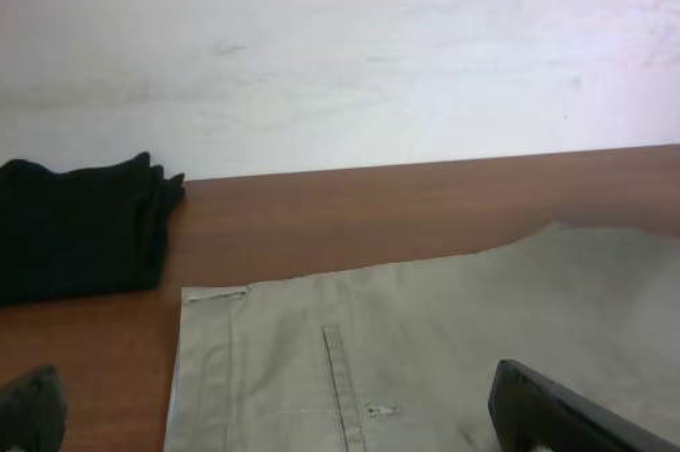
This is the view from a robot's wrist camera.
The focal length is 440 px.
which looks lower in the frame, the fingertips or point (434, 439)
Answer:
point (434, 439)
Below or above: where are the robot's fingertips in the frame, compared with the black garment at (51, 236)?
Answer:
below
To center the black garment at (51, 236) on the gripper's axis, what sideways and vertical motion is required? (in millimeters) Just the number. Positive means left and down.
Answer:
+246, +140
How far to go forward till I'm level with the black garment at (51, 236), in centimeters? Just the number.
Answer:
35
